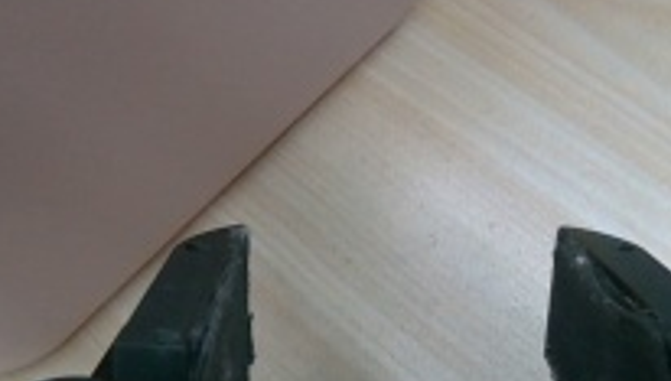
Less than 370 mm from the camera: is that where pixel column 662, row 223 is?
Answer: Yes.
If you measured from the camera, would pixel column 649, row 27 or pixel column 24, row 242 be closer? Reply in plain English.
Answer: From the camera's viewpoint, the closer of pixel column 649, row 27 and pixel column 24, row 242 is pixel column 24, row 242.
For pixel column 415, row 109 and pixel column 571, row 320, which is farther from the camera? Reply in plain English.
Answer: Of pixel column 415, row 109 and pixel column 571, row 320, the camera is farther from pixel column 415, row 109.
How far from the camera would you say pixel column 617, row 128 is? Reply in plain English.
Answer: Pixel column 617, row 128 sits 165 mm from the camera.
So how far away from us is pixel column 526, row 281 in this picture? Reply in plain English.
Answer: Judging by eye, pixel column 526, row 281 is 146 mm from the camera.
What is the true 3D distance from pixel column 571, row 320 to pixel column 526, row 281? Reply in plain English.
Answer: The distance of pixel column 571, row 320 from pixel column 526, row 281 is about 57 mm.
